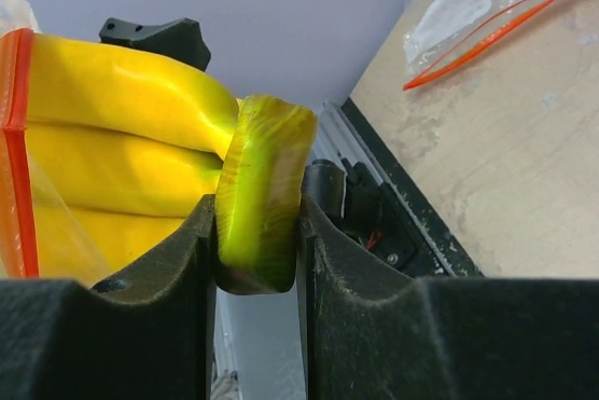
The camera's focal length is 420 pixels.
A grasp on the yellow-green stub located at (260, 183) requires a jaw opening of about 0.9 in.
